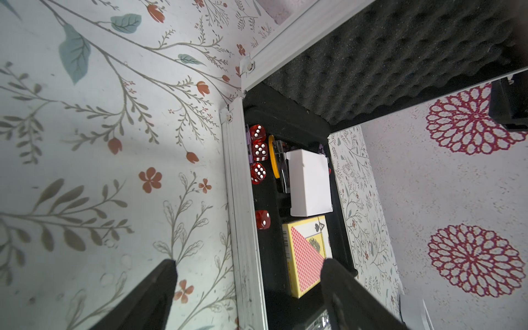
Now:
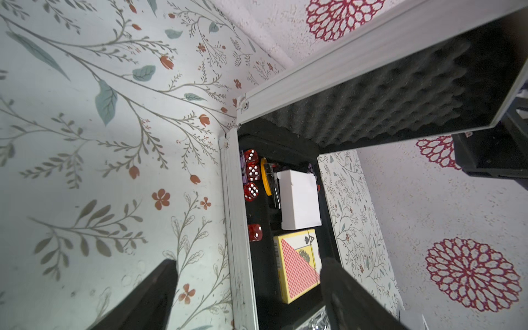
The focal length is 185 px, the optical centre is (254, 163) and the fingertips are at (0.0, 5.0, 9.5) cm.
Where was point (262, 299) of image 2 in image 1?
[270, 293]
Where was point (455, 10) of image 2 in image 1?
out of view
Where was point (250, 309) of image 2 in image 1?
[258, 307]
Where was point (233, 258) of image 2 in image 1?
[238, 249]
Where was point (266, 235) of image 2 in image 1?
[274, 223]
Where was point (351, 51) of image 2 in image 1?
out of view
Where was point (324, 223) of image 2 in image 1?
[335, 209]
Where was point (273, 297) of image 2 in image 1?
[282, 291]
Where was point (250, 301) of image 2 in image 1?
[258, 298]
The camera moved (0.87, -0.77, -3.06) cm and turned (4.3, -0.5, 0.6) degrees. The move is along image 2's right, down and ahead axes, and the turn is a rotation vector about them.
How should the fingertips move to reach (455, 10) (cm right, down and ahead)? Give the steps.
Match in image 1: out of view, so can't triangulate
Depth by eye ≈ 9.8 cm
Right of the camera ≈ 10.7 cm
Down from the camera ≈ -7.6 cm
From the fingertips = (right, down, depth) − fingertips = (10.7, -7.6, 9.8) − (0.0, 5.0, 9.5) = (10.7, -12.6, 0.3) cm
Would the fingertips close on that exact spot? no
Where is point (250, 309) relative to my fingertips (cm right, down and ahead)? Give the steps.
Match in image 1: (258, 307)
Lens distortion: small
Without the rotation = (258, 307) rotated by (-4.3, 0.5, -0.6) degrees = (262, 331)
Disparity in y = 331 − 309 = 22 px
Pixels from centre = 331 − 163 = 168 px
Depth = (focal length × move down − pixels from centre × move ahead) ÷ disparity = (185 × (-0.77) − 168 × (-3.06)) ÷ 22 = (-142.45 − (-514.08)) ÷ 22 = 371.63 ÷ 22 = 16.9 cm
Right of the camera ≈ -0.3 cm
Down from the camera ≈ 12.5 cm
From the fingertips = (right, down, depth) − fingertips = (-0.3, 12.5, 16.9) − (0.0, 5.0, 9.5) = (-0.3, 7.5, 7.4) cm
Would the fingertips close on that exact spot? no
